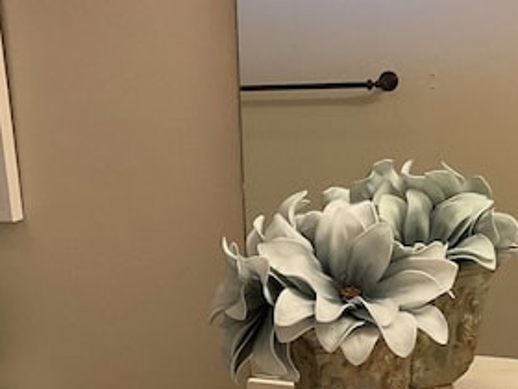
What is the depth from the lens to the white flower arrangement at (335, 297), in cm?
147.0
